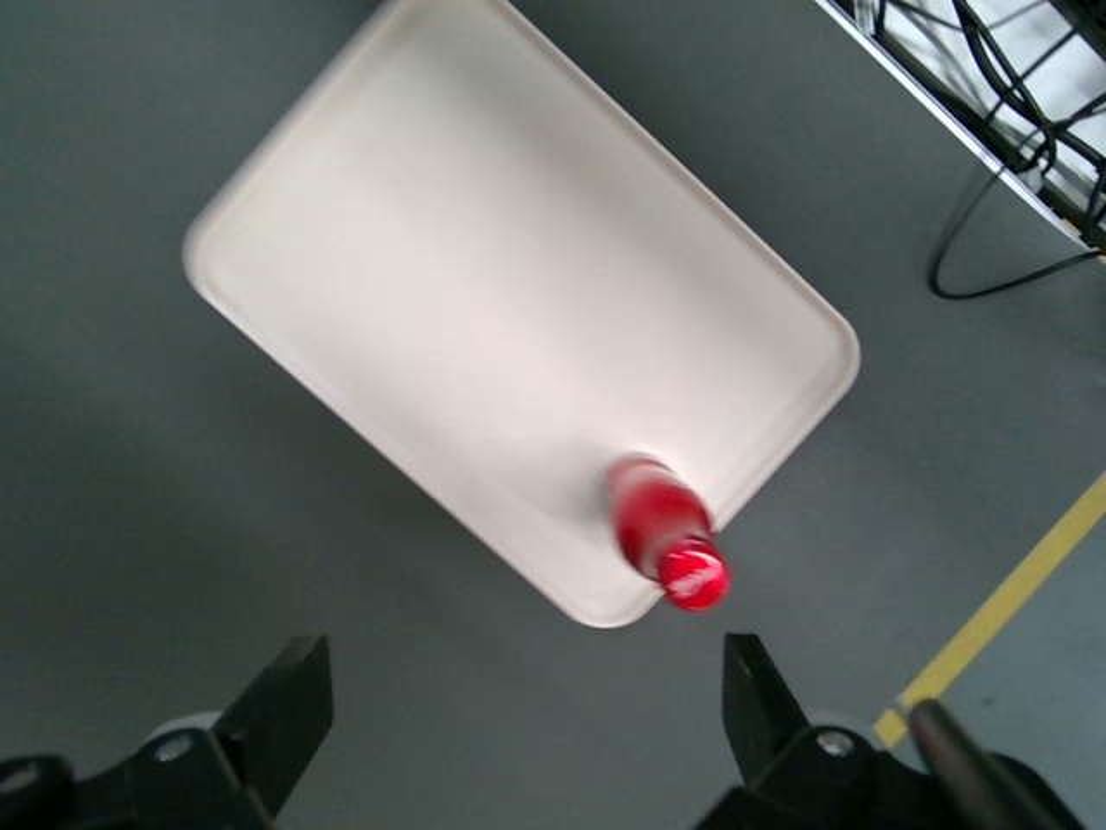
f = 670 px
How wide does the hand have to open to take the red cap at (692, 578), in cm? Round it. Digits only. Answer: 3
So which is further, the tray at (484, 313) or the bottle at (657, 521)? Answer: tray
How far is the red cap at (692, 578) from where the picture was taken, in cm? Round it. Digits only. Answer: 30
